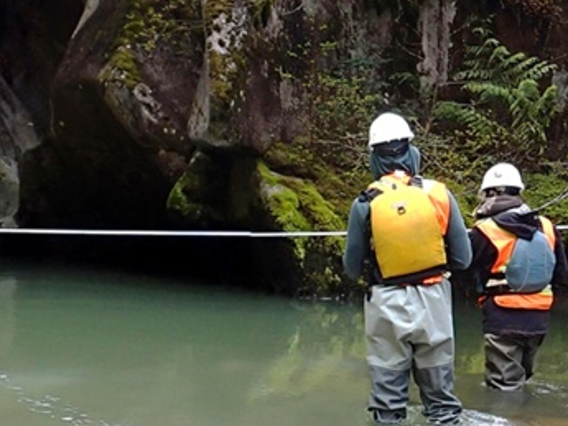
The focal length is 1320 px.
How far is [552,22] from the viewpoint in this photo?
15728mm

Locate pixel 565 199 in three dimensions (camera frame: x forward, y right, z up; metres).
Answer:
(15.41, 2.84, 0.14)

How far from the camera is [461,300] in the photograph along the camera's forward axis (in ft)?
46.2

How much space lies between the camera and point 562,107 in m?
15.7

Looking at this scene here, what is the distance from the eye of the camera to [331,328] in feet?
39.1

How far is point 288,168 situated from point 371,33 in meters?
1.80

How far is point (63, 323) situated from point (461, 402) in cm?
479

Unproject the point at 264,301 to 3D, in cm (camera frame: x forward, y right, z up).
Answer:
(1380, -23, -90)

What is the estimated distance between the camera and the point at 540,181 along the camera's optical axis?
15442 millimetres

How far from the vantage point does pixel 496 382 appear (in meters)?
8.24

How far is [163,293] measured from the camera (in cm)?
1441

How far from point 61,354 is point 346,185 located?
554 centimetres

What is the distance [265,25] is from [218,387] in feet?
22.3

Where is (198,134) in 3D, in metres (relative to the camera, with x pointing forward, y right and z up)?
(14.56, -0.93, 0.85)

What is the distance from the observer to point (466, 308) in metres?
13.5

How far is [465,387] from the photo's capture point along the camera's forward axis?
856cm
